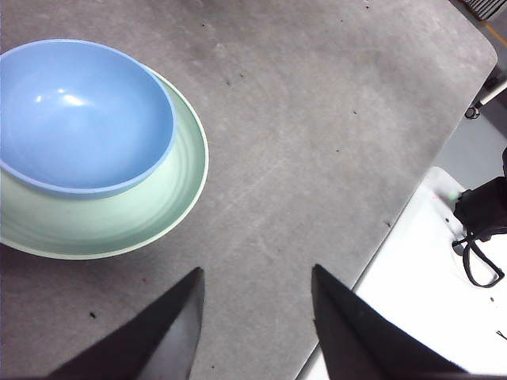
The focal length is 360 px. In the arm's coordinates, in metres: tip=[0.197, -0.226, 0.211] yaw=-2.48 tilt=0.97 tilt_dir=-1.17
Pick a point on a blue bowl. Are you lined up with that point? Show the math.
Blue bowl: at (80, 115)
Spot straight below the gripper: (173, 355)
Error right in the picture ≈ -0.103 m
Error up in the picture ≈ 0.169 m
Picture right, in the arm's axes = (cos(yaw), sin(yaw)) = (cos(-2.48), sin(-2.48)) = (-0.789, -0.614)
Picture up, in the arm's axes = (-sin(yaw), cos(yaw)) = (0.614, -0.789)
Move = error right × picture right + error up × picture up = -0.103 × (-0.789, -0.614) + 0.169 × (0.614, -0.789) = (0.185, -0.070) m
New position = tip + move = (0.197, -0.226) + (0.185, -0.070) = (0.382, -0.296) m
Length of the move = √(0.185² + (-0.070)²) = 0.198 m
Lined up (within 0.02 m)? 0.198 ≥ 0.02, so no
